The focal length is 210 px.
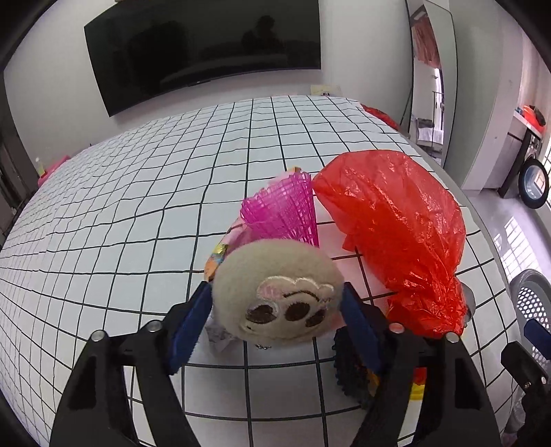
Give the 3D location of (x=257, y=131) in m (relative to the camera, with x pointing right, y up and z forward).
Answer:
(-0.030, 0.165, 0.326)

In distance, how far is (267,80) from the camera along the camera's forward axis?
1.025 meters

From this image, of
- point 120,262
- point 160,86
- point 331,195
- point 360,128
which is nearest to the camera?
point 331,195

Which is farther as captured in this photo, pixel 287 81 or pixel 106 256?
pixel 287 81

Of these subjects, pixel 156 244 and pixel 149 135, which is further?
pixel 149 135

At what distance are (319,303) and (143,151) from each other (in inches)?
16.99

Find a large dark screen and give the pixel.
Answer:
[206, 51]

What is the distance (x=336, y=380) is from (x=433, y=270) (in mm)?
90

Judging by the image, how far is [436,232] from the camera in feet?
0.297

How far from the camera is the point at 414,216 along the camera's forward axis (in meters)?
0.092

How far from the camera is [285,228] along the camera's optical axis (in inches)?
4.67

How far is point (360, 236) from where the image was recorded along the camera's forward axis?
0.380 feet

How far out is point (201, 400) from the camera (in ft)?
0.332

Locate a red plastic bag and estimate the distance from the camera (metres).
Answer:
(395,220), 0.093 metres

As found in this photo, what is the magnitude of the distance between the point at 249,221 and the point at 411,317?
10.3cm

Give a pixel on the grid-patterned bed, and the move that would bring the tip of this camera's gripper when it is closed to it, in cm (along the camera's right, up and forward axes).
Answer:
(137,224), offset (-16.3, 4.2, 8.0)

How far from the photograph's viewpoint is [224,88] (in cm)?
104.2

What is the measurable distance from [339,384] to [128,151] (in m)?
0.532

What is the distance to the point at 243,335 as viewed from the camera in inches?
3.97

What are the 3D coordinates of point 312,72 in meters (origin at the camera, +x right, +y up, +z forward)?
(0.219, 0.945, 0.988)
